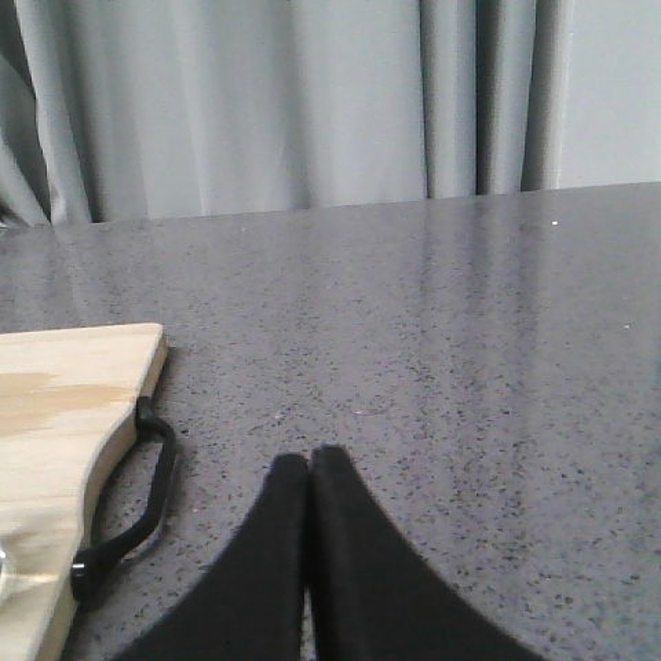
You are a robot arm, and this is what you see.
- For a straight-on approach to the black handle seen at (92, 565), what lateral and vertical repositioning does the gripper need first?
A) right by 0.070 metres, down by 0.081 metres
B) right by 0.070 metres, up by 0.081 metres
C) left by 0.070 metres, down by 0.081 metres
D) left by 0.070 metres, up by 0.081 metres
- C
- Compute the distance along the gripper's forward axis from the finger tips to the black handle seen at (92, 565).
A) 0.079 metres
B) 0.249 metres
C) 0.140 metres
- A
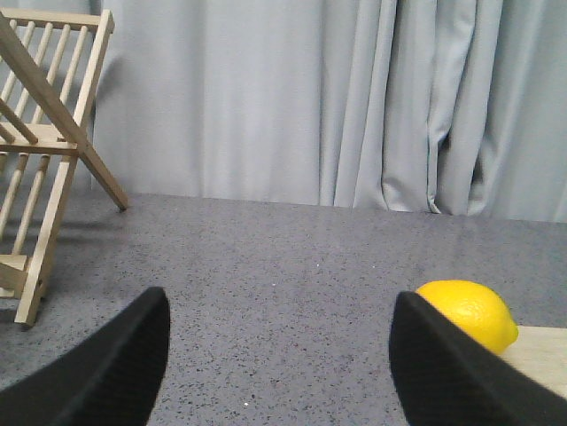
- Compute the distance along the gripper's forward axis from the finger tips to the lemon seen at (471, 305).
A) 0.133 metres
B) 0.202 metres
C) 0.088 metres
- B
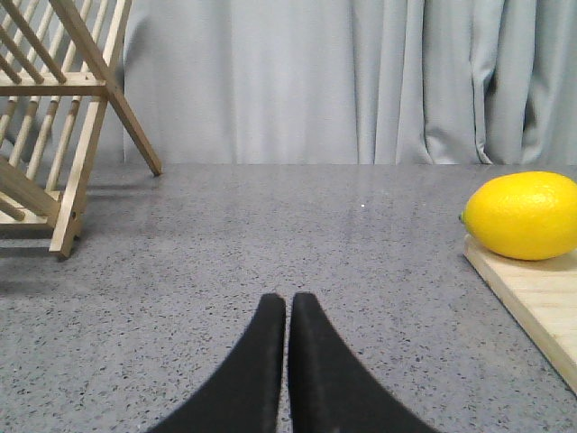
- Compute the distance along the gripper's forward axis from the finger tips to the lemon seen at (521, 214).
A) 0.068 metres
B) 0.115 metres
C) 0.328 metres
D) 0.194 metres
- D
